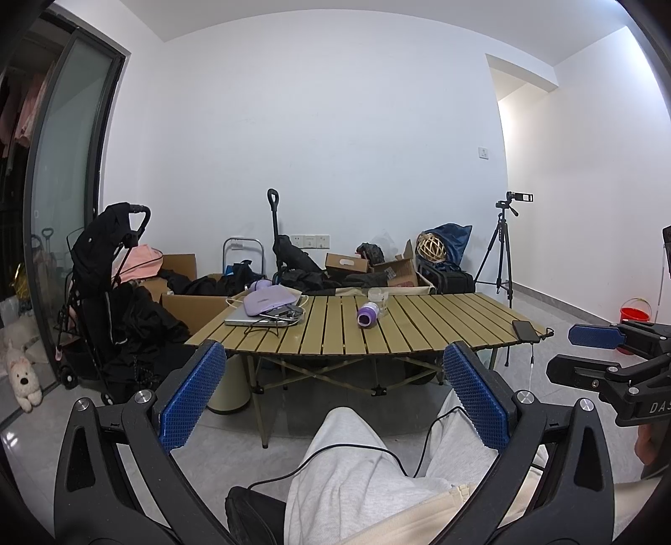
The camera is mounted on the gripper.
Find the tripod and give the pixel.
501,255
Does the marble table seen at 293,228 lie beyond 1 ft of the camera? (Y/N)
I don't see the marble table anywhere in the frame.
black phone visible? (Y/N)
Y.
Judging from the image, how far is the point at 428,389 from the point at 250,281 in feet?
Around 3.6 ft.
